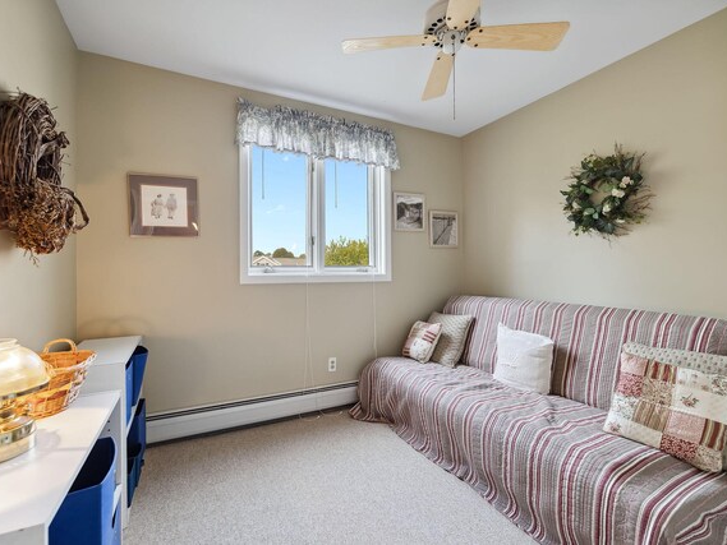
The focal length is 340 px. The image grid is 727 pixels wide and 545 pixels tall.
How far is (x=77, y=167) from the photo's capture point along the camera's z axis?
2.07 m

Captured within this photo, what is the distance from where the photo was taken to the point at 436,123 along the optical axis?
128 inches

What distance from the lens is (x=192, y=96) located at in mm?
2379

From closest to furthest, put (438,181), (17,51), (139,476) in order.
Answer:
(17,51) < (139,476) < (438,181)

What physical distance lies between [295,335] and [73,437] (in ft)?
5.83

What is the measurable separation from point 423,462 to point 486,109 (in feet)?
9.34

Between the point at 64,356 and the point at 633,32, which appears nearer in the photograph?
the point at 64,356

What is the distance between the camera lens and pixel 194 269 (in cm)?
238

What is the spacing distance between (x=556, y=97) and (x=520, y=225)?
102 cm

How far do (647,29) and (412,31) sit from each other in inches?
54.0

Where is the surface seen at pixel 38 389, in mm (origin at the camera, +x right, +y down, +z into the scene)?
(-942, 340, 953)

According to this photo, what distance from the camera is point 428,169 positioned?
3.39 meters

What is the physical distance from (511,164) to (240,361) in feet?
9.36

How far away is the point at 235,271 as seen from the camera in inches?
99.1

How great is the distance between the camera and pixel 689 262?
2.03 m

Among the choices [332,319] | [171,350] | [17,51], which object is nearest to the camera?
[17,51]

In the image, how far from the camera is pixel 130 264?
221 centimetres

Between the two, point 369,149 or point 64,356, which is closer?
point 64,356

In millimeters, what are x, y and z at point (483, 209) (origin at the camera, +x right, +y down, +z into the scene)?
(1181, -622, 3366)

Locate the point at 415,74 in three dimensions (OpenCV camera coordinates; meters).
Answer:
(0.37, -1.41, 2.41)

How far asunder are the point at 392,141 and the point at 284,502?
2835 mm

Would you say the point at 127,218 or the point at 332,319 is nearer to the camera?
the point at 127,218

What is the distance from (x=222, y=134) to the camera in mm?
2470
